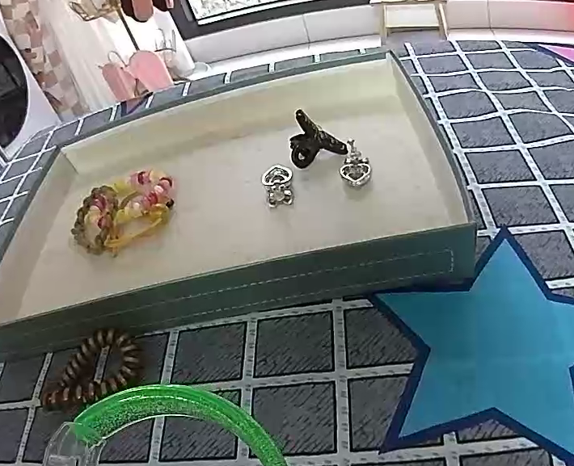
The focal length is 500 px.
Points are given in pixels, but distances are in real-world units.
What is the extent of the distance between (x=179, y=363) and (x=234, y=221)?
9.9 cm

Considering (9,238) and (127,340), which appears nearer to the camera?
(127,340)

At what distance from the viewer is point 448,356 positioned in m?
0.20

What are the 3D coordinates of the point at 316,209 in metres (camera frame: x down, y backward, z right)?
(-0.014, -0.291, 0.017)

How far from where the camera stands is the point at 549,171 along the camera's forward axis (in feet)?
0.92

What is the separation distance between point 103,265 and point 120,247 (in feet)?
0.05

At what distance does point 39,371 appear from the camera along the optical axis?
260mm

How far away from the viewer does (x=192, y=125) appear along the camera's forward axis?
1.292 feet

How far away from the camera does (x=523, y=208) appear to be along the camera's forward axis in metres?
0.26

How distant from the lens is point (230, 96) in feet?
1.26

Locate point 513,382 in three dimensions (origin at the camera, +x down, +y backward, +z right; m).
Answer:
(0.058, -0.186, 0.096)

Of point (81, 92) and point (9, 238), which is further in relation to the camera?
point (81, 92)

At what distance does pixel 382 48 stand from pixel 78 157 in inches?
11.43

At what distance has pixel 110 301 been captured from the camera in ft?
0.77

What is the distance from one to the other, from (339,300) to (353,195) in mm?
78

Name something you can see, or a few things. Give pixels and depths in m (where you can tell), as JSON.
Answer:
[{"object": "green plastic bangle", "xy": [166, 405]}, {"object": "green tray", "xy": [231, 291], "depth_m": 0.234}, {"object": "black clip", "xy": [312, 138], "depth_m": 0.314}, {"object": "yellow-pink bead bracelet", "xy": [122, 211]}, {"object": "blue star", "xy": [498, 340], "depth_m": 0.203}]

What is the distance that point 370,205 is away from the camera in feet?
0.93
